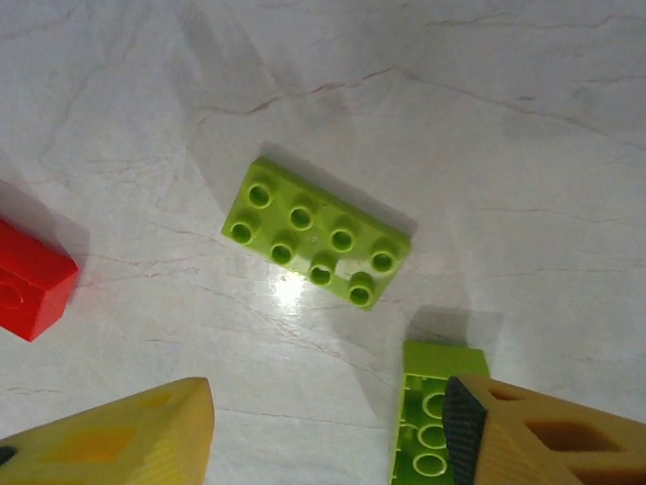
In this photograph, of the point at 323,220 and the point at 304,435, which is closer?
the point at 323,220

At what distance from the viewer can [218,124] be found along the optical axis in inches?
6.02

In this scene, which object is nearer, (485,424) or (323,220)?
(485,424)

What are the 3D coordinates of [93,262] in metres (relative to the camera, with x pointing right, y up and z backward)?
(-0.100, -0.009, -0.187)

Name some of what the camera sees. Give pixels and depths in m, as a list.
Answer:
- lime-green plastic brick (317, 247): 0.155 m

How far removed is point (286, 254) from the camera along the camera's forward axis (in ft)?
0.517

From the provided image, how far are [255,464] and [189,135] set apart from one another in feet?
0.558

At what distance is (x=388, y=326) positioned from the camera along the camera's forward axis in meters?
0.177

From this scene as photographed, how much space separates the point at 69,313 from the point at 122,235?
56 mm

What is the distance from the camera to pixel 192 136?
0.156m

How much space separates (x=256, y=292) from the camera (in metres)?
0.180

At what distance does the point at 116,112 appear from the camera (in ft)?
0.514

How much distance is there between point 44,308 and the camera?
17.3 cm

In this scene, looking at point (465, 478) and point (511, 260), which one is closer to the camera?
point (465, 478)

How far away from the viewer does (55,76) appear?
0.155m

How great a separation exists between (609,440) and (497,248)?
98 millimetres

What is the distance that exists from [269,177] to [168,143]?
0.140 feet

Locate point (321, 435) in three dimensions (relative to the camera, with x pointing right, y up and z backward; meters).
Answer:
(-0.001, -0.093, -0.208)
